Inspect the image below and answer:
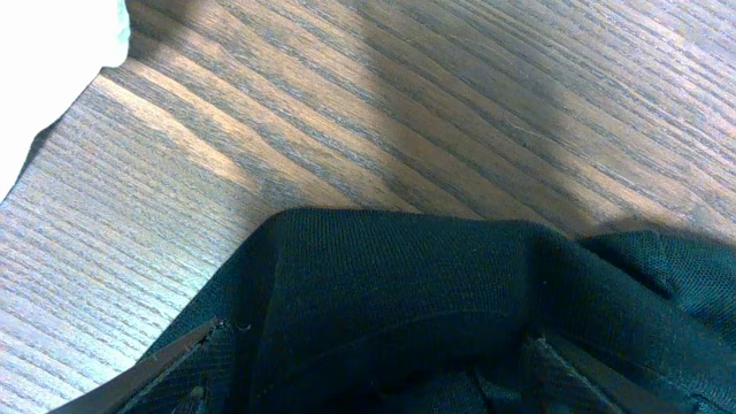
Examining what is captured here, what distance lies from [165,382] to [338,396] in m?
0.06

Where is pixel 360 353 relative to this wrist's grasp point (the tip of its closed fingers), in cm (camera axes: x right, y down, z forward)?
(-0.2, 0.8, 1.2)

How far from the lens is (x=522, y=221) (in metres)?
0.13

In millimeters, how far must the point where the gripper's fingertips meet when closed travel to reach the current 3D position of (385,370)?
20

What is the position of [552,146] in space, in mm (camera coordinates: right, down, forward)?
(70, -23, 144)

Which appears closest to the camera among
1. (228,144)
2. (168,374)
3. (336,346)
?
(168,374)

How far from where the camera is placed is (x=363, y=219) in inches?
5.00

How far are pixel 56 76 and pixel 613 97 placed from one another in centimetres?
20.3

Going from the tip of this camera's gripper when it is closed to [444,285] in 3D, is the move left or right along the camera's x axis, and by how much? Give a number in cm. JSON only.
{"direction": "right", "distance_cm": 2.3}

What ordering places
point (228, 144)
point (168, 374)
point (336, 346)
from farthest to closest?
point (228, 144) → point (336, 346) → point (168, 374)

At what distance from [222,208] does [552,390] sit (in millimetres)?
109

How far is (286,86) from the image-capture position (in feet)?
0.44

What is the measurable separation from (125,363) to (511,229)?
0.13m

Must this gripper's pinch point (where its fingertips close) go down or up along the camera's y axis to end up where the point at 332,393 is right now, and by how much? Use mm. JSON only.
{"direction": "down", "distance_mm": 21}

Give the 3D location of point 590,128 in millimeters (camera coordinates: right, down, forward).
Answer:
(87, -31, 146)

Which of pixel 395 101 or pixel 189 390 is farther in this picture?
pixel 395 101

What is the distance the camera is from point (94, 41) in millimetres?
113

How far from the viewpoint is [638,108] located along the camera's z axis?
150 mm

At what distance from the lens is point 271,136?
0.13 meters

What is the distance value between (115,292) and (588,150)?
17.8 cm

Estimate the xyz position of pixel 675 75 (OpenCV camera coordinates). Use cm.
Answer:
(12.7, -5.5, 15.3)

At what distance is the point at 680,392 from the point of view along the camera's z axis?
0.10m

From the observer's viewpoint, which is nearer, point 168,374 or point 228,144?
point 168,374

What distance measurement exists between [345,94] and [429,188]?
0.05 m

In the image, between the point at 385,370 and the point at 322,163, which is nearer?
the point at 385,370

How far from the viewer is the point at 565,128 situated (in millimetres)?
145

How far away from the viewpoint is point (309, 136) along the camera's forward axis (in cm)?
13.4
